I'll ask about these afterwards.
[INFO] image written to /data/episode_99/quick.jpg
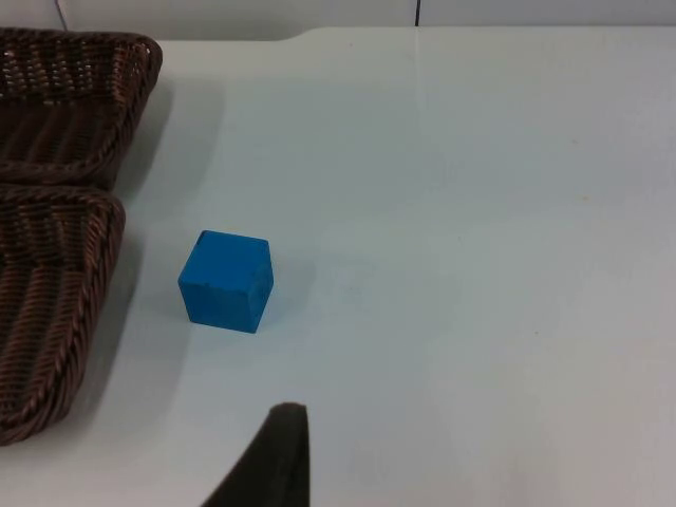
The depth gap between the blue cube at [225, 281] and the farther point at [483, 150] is 0.160 m.
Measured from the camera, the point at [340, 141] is 0.605 m away.
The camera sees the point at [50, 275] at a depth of 0.485 m.
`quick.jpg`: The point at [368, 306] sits 0.481 m from the camera.
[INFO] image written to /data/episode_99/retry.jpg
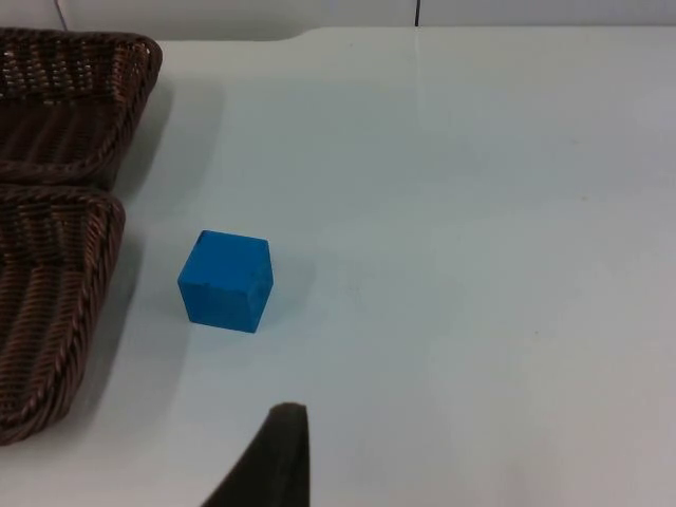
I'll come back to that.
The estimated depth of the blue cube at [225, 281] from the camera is 0.435 m.
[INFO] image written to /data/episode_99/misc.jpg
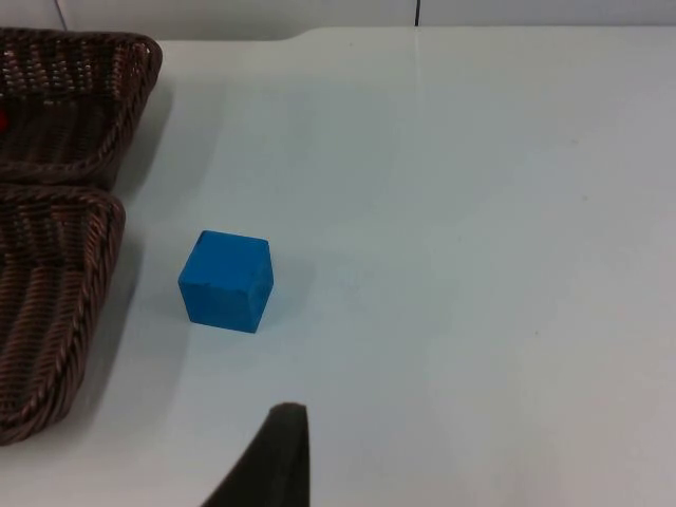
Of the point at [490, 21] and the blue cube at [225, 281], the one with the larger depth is the point at [490, 21].
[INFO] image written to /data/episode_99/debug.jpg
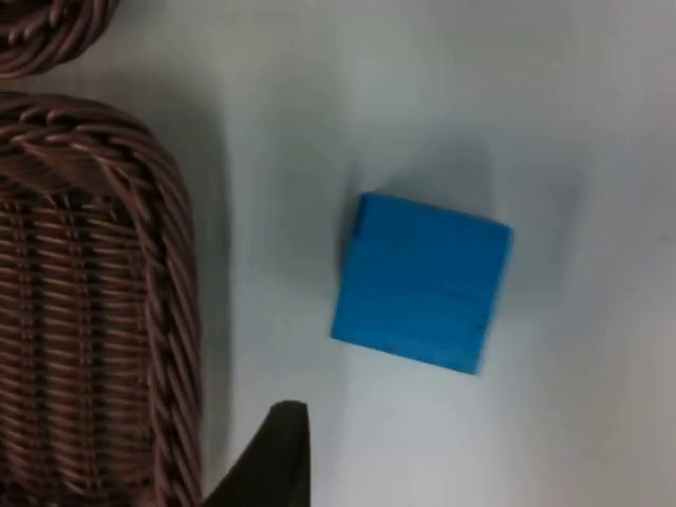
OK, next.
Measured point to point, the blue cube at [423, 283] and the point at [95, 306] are 0.138 m apart.
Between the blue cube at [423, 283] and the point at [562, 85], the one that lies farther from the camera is the point at [562, 85].
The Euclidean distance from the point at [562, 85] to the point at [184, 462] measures 0.191 m.
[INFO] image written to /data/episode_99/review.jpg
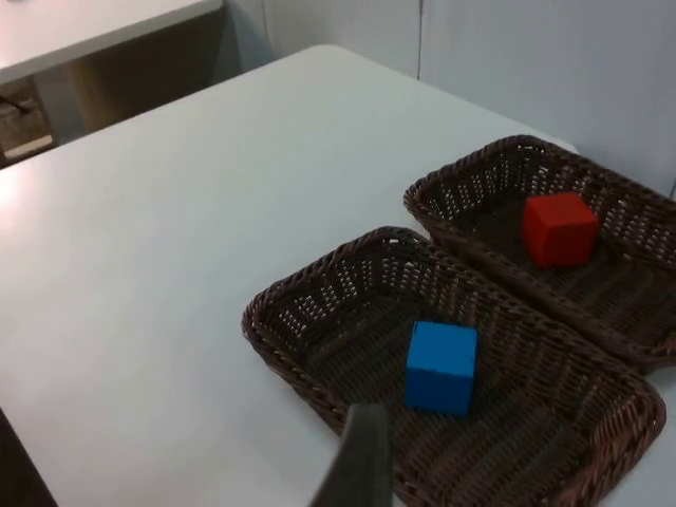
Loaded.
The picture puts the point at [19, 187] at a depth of 0.802 m.
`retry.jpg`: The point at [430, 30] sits 0.726 m from the camera.
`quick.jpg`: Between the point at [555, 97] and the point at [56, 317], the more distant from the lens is the point at [555, 97].
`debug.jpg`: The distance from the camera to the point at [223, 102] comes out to 0.261 m.
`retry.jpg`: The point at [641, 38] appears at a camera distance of 0.713 m.
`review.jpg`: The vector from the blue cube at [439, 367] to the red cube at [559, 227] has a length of 0.198 m.
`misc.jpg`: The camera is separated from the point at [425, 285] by 0.494 m.
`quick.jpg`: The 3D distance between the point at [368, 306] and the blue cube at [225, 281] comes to 0.111 m.
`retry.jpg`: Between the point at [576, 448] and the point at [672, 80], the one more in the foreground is the point at [576, 448].
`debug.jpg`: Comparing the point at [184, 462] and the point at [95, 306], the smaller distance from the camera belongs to the point at [184, 462].
